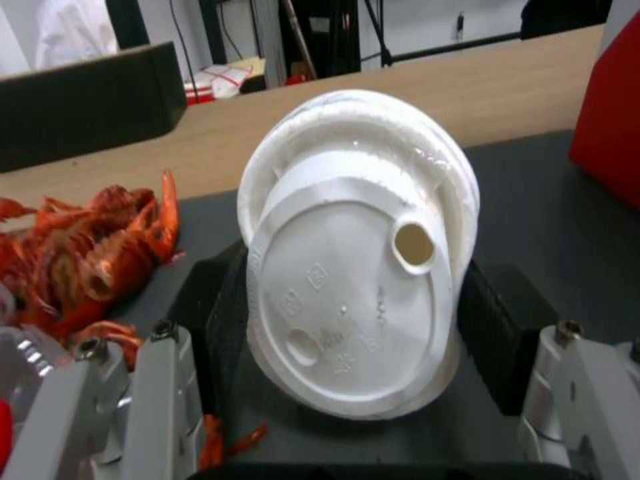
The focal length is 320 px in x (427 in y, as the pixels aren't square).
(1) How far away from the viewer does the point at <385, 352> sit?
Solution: 10.3 centimeters
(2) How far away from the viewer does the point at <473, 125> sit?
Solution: 29.0 centimeters
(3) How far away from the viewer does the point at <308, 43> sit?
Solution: 223.1 centimeters
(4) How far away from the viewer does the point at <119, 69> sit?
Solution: 37.3 centimeters
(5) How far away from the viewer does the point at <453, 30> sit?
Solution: 237.2 centimeters
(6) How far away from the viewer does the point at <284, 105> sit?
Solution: 41.1 centimeters
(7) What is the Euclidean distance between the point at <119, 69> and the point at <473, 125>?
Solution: 39.2 centimeters
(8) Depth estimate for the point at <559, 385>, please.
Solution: 7.5 centimeters
